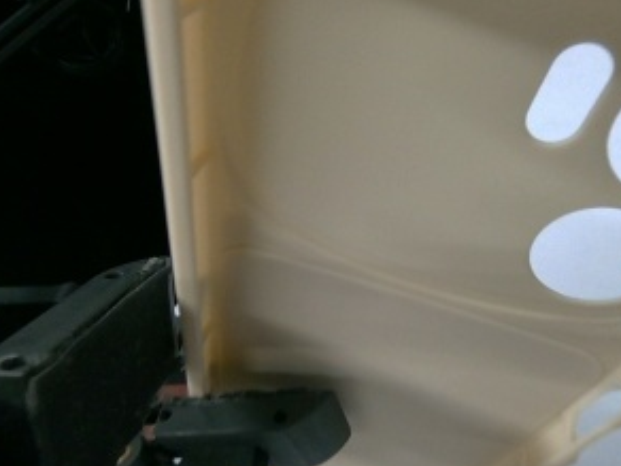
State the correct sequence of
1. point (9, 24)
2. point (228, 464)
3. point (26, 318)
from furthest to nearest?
point (9, 24) > point (26, 318) > point (228, 464)

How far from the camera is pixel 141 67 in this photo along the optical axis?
36.70 inches

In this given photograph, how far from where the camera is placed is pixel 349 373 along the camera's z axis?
113 millimetres

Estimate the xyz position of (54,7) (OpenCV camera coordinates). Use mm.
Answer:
(-402, -356, 767)

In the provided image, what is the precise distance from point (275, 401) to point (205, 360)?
0.074 ft

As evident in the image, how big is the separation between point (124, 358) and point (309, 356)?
0.157 feet

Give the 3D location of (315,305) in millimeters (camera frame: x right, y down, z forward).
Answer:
(1, 16, 103)

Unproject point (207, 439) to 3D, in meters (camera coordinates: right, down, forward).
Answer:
(-0.022, 0.044, 0.100)

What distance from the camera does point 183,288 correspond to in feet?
0.29

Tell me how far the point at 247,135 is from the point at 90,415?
47 millimetres

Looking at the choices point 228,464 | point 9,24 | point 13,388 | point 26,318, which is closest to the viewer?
point 13,388

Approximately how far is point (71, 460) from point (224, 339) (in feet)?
0.17

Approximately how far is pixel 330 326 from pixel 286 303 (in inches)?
0.45

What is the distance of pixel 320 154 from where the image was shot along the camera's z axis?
7.2 cm

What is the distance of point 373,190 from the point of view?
0.07m

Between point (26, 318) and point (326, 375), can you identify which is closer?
point (326, 375)

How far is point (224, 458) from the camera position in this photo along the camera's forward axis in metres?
0.10

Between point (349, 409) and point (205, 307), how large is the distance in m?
0.05

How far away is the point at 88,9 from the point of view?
83.0 cm

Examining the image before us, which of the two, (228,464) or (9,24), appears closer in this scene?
(228,464)

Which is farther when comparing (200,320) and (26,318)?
(26,318)

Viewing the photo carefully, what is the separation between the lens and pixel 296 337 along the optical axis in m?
0.11

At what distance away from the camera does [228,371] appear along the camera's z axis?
0.12 metres
